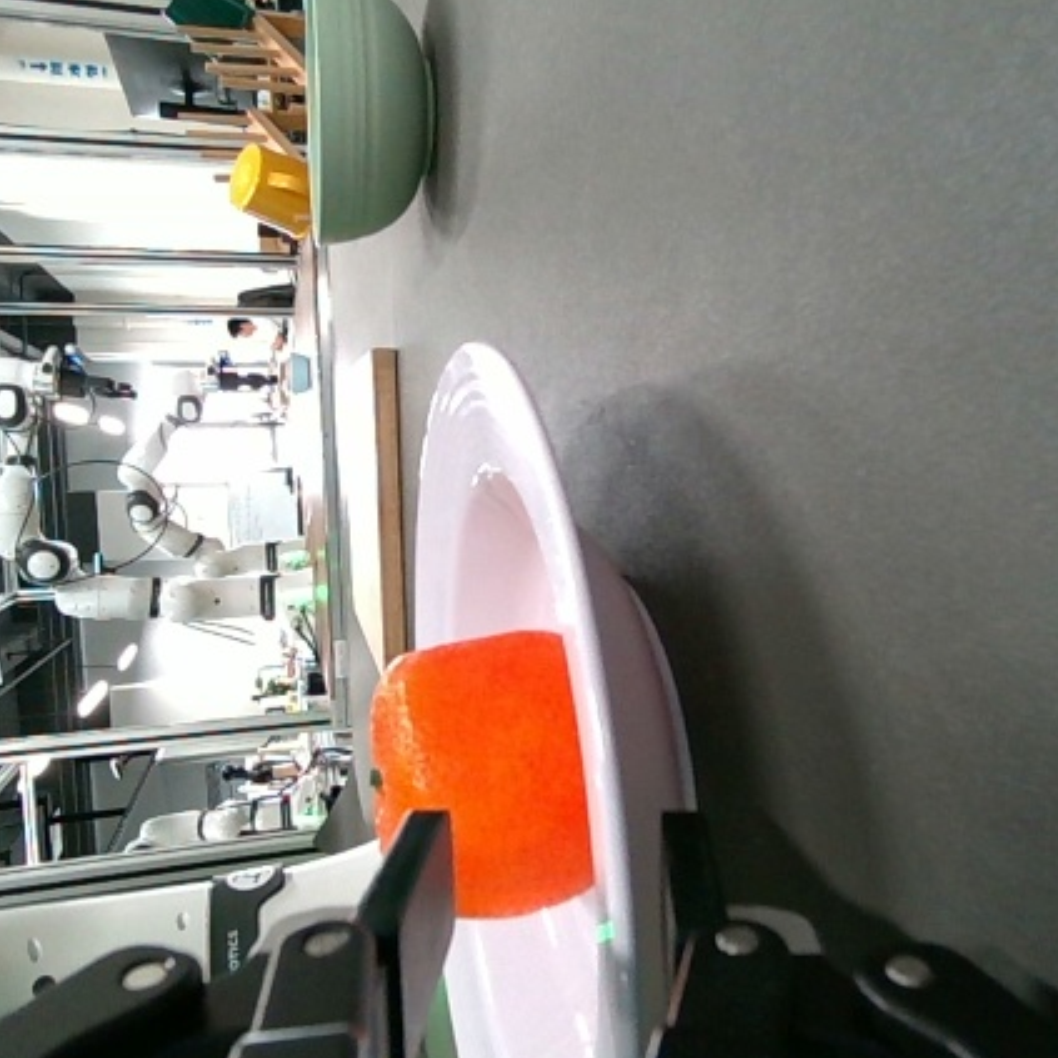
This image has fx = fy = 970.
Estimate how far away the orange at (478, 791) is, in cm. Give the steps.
Physical size ≈ 5.8 cm
Edges: (459, 644), (495, 917)
Apparent size = √((495 − 459)² + (917 − 644)²) = 275 px
Distance = focal length × physical size ÷ apparent size = 970 × 5.8 ÷ 275 = 20.5 cm
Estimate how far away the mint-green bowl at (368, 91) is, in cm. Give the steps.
Physical size ≈ 5.9 cm
Edges: (308, 105), (431, 105)
Apparent size = 431 − 308 = 123 px
Distance = focal length × physical size ÷ apparent size = 970 × 5.9 ÷ 123 = 46.5 cm
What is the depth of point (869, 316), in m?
0.14
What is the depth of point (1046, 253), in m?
0.10
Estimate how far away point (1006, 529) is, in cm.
11.1
